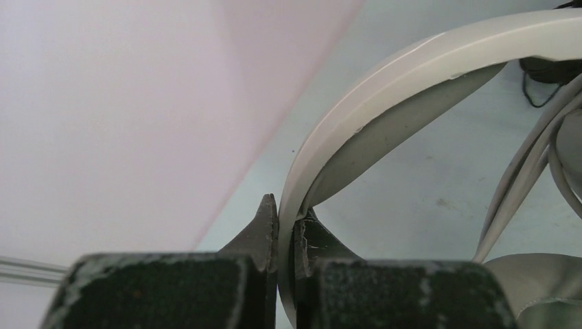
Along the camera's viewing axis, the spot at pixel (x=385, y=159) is 0.473 m out.
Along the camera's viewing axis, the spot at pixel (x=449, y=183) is 0.389 m out.
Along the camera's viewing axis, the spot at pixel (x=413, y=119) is 0.106 m out.
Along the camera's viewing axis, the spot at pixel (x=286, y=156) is 0.655 m out.
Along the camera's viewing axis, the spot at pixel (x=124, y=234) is 0.656 m out.
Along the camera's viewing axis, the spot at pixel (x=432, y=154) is 0.422 m out.
